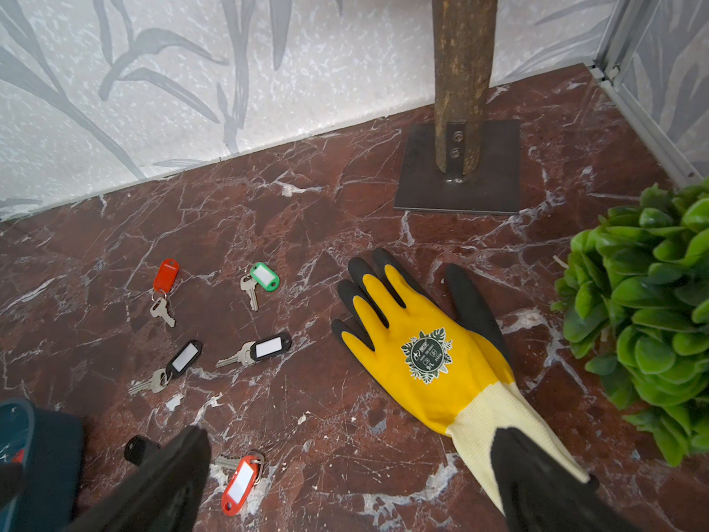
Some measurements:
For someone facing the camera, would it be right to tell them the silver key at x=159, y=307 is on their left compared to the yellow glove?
no
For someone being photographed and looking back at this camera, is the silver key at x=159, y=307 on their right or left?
right
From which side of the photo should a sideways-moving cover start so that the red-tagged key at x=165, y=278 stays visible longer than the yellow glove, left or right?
right
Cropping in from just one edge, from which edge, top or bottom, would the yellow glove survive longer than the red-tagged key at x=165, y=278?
top
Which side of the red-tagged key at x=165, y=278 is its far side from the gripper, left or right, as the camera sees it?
left
